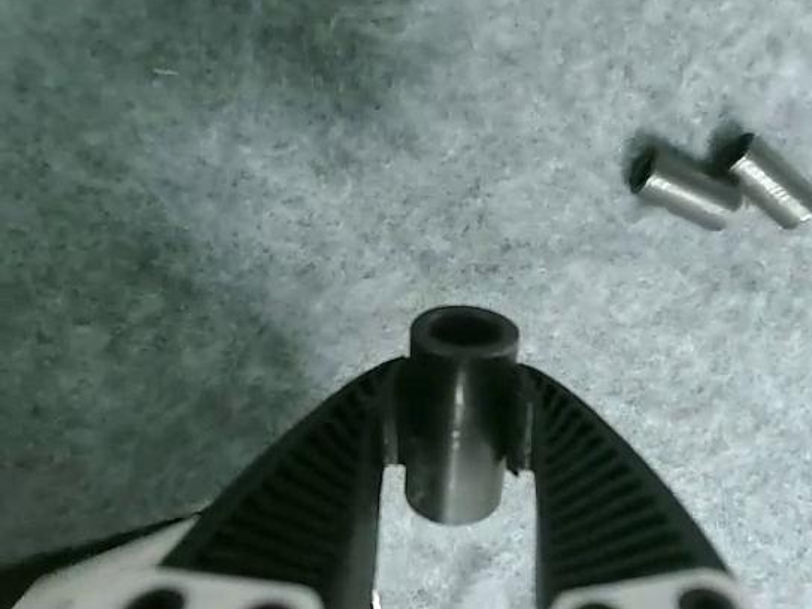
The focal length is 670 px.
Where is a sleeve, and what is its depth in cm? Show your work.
Pixel: (460, 412)
Endpoints: (458, 306), (458, 524)
Span in pixels = 524 − 306 = 218 px
Real span ≈ 3.9 cm
Depth = focal length × real span ÷ span in pixels = 670 × 3.9 ÷ 218 = 12.0 cm
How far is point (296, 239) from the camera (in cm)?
20.4
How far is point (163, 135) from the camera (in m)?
0.20
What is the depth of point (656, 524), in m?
0.09
